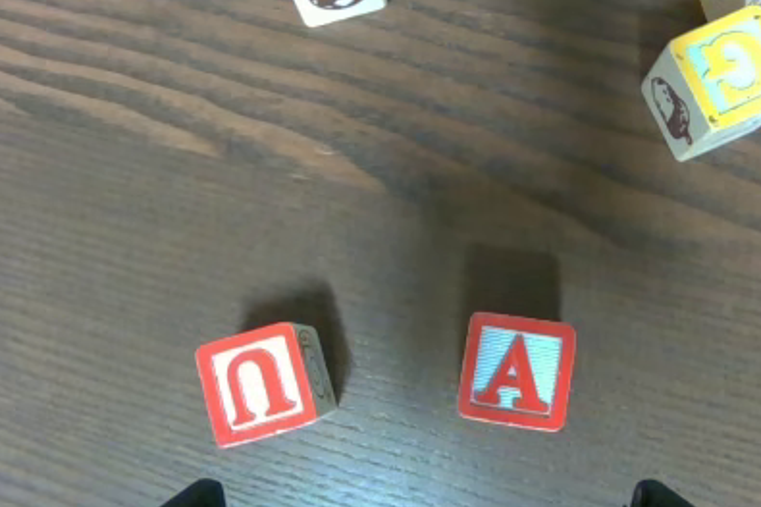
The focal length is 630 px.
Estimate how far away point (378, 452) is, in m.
0.206
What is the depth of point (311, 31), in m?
0.221
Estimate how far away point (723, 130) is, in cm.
18.1
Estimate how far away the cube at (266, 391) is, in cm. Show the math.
Real size ≈ 3.0 cm
Edge pixels: (250, 333), (279, 433)
Size in the image = √((279 − 250)² + (433 − 333)²) = 104 px
Distance = focal length × real size ÷ size in the image = 630 × 3.0 ÷ 104 = 18.2 cm
